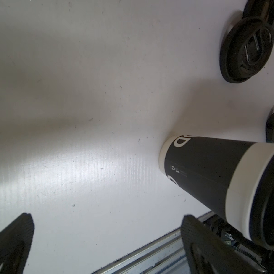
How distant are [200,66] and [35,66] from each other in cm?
22.5

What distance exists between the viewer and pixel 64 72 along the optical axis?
0.132m

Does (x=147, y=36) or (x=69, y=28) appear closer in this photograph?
(x=69, y=28)

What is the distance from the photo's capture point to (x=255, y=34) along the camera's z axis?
0.264 metres

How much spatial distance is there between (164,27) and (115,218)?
23.4cm

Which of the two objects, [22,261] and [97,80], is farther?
[97,80]

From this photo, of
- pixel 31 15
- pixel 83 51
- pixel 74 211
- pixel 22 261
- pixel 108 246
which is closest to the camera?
pixel 22 261

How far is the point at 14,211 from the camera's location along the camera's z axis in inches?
4.91

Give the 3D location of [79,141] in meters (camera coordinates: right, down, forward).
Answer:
(-0.061, 0.004, 0.153)

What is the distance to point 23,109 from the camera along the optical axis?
0.382ft

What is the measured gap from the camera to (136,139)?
0.200 m

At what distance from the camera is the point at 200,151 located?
0.618 feet

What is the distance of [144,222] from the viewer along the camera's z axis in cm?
23.9

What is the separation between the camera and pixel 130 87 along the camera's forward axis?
18.0 cm

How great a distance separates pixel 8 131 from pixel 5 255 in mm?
91

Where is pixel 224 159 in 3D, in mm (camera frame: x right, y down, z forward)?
(81, 20, 167)

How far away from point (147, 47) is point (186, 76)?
7.6cm
